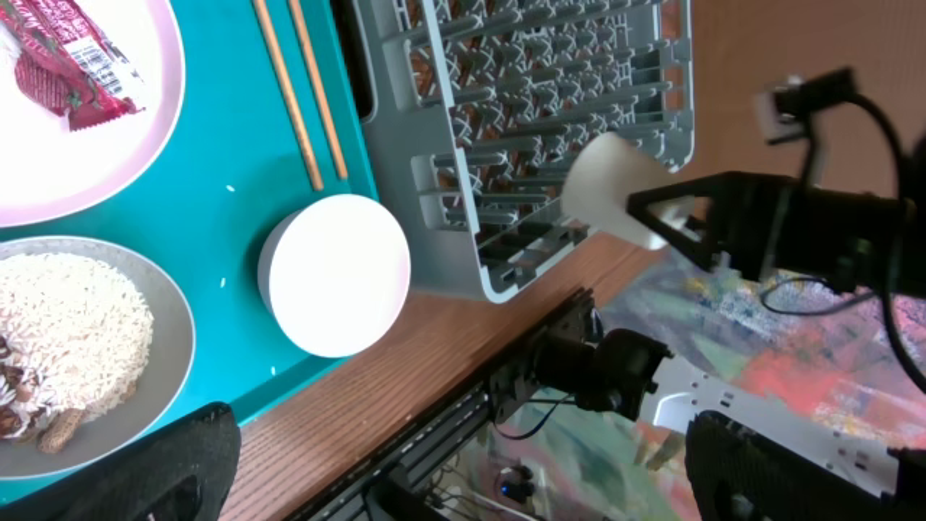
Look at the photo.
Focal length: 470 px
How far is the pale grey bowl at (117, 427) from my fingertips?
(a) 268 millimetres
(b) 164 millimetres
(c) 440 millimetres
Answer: a
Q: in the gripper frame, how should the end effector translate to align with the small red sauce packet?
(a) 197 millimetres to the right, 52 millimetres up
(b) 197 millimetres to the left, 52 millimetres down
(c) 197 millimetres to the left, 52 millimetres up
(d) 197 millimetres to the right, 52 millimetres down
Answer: c
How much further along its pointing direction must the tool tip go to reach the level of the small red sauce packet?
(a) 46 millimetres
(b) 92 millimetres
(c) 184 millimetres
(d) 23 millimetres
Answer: c
